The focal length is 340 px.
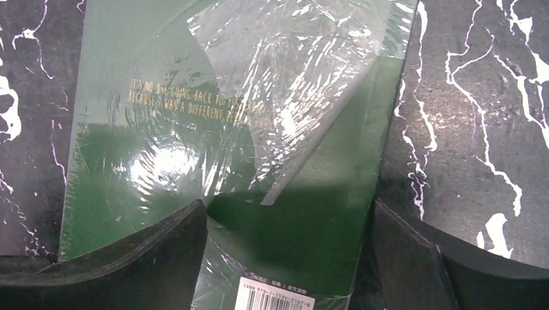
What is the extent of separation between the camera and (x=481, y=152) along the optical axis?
0.452 ft

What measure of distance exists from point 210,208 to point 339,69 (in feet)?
0.267

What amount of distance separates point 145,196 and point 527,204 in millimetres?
169

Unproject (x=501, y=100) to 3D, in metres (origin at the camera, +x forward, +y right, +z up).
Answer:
(0.134, 0.094, 0.023)

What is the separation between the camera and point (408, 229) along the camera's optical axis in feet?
0.326

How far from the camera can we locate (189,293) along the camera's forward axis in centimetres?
12.2

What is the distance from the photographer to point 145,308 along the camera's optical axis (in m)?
0.086

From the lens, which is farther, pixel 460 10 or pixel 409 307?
pixel 460 10

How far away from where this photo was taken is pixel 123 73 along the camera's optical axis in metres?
0.161

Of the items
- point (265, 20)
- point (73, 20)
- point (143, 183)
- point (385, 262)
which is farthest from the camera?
point (73, 20)

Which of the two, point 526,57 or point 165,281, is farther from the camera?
point 526,57

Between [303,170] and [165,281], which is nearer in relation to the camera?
[165,281]

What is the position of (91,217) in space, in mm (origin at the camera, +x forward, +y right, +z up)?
(174, -91, -31)

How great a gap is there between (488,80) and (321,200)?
0.085m

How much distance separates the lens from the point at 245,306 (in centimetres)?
15.4

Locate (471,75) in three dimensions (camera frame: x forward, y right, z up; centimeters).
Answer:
(13.7, 8.2, 3.3)

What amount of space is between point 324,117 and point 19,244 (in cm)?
19.9

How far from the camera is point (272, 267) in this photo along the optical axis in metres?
0.148

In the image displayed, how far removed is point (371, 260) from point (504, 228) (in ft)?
0.190

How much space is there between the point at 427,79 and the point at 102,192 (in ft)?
0.528

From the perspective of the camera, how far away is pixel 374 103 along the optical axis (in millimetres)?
132

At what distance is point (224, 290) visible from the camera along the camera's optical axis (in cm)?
15.6

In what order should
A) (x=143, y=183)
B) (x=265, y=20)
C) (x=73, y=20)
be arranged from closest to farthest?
(x=265, y=20) < (x=143, y=183) < (x=73, y=20)
